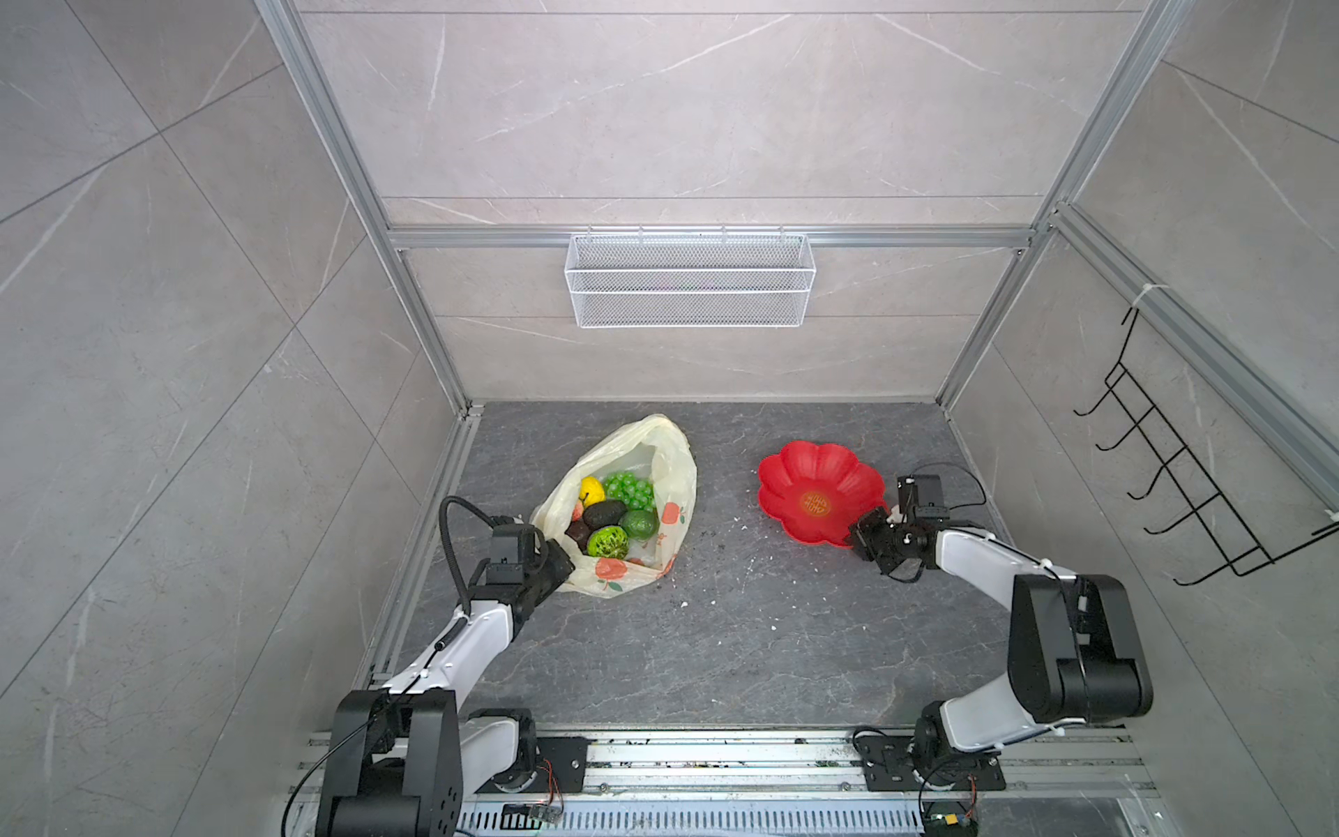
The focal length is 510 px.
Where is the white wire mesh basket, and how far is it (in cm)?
(621, 279), 91.8 cm
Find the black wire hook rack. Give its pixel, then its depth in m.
(1164, 448), 0.724 m
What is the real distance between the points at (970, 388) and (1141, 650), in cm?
85.9
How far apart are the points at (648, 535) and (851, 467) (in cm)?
43.2
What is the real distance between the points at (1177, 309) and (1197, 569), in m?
0.35
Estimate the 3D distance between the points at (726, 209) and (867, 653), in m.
0.81
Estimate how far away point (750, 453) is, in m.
1.13
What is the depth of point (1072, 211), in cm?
86.5
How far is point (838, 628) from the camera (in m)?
0.89
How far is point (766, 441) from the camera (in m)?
1.16
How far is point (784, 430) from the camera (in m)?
1.18
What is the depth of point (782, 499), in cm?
102.7
